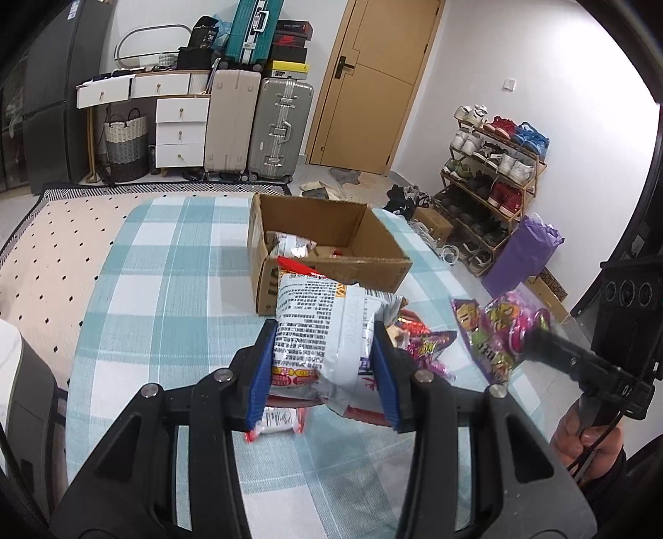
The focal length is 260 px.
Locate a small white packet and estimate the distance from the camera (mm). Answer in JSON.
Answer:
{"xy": [275, 421], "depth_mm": 211}

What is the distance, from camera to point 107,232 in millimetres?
963

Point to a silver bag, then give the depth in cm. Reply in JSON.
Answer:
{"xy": [327, 331], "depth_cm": 10.8}

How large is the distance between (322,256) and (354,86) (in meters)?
2.159

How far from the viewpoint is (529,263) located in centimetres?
109.1

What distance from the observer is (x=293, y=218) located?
425mm

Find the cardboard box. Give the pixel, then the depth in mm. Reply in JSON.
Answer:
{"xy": [327, 248], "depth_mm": 480}

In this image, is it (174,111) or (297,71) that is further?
(297,71)

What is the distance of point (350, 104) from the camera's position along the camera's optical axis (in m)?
2.031

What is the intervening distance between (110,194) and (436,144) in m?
2.707

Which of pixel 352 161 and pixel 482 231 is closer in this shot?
pixel 482 231

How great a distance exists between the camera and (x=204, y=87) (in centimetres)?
120.5

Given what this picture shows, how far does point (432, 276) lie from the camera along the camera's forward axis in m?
0.519

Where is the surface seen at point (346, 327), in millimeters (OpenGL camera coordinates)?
(10, -30, -110)

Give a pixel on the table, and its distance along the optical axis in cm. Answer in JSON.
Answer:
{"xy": [165, 290], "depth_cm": 31.9}

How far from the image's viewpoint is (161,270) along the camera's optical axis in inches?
13.55

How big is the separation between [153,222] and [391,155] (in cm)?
260.5

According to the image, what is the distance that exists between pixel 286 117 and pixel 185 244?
140.0 cm

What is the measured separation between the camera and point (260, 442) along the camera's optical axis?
20.5 centimetres

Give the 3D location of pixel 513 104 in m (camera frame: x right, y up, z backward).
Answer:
(1.424, 1.177, -1.241)

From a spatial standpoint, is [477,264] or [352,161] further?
[352,161]
